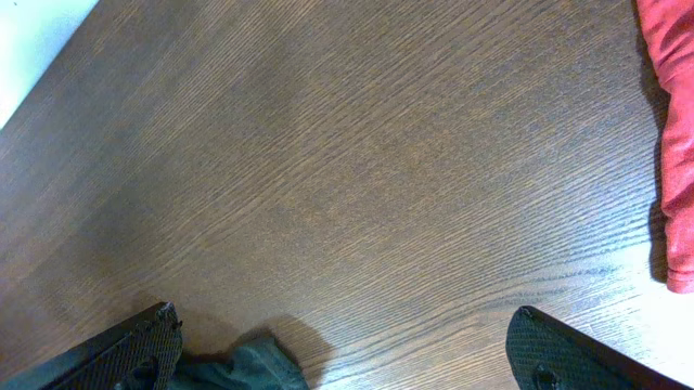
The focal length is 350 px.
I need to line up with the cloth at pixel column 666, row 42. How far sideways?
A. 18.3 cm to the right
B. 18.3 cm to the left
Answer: A
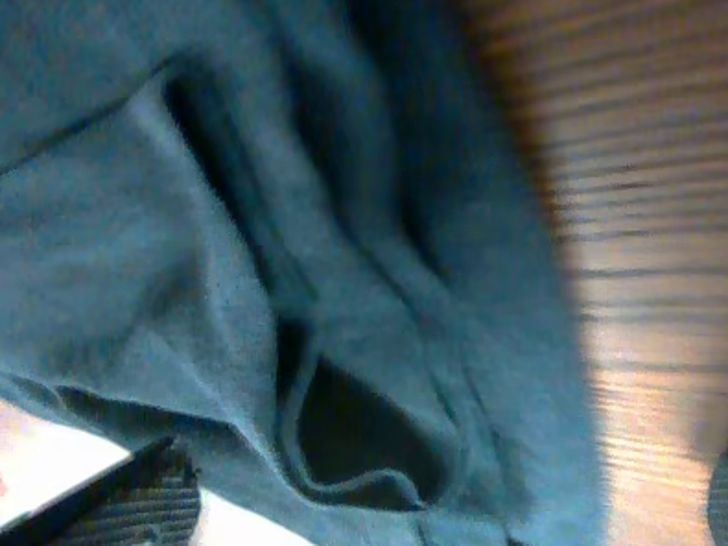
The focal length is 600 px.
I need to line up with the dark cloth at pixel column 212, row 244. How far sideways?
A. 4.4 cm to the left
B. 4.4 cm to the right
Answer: A
